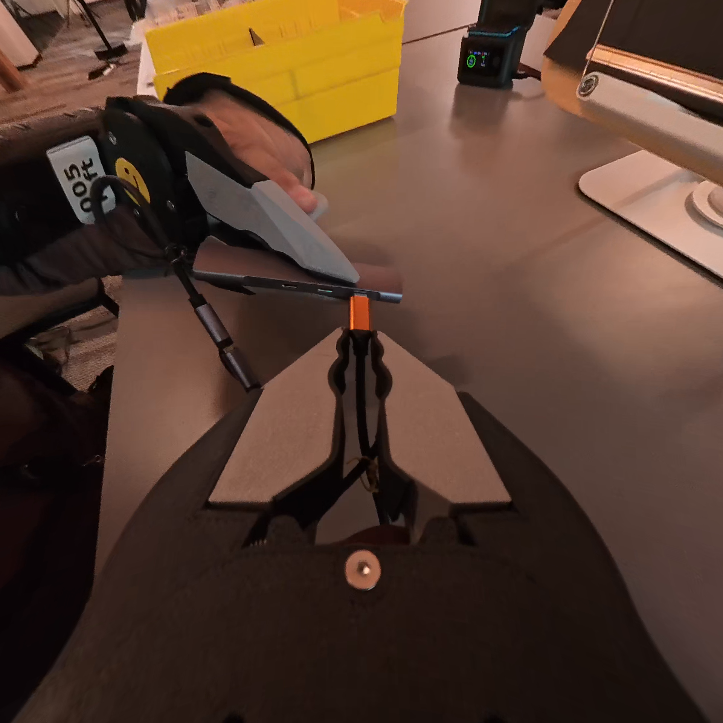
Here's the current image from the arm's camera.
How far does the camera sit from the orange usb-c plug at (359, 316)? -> The orange usb-c plug at (359, 316) has a depth from the camera of 150 millimetres.
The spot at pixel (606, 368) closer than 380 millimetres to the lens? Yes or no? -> Yes.
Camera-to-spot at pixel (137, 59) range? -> From where the picture was taken, the spot at pixel (137, 59) is about 3366 millimetres away.
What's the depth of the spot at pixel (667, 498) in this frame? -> The spot at pixel (667, 498) has a depth from the camera of 161 millimetres.
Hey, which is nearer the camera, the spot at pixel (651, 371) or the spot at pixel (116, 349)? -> Between the spot at pixel (651, 371) and the spot at pixel (116, 349), the one closer to the camera is the spot at pixel (651, 371).
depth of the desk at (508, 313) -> Measured from the camera, the desk at (508, 313) is 232 millimetres away.
